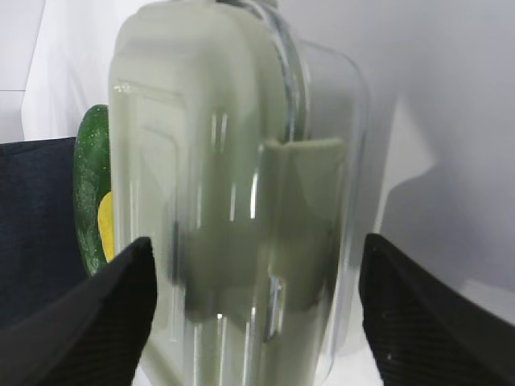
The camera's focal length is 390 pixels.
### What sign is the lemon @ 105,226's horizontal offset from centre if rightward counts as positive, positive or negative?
Negative

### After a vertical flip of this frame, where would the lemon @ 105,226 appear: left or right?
Left

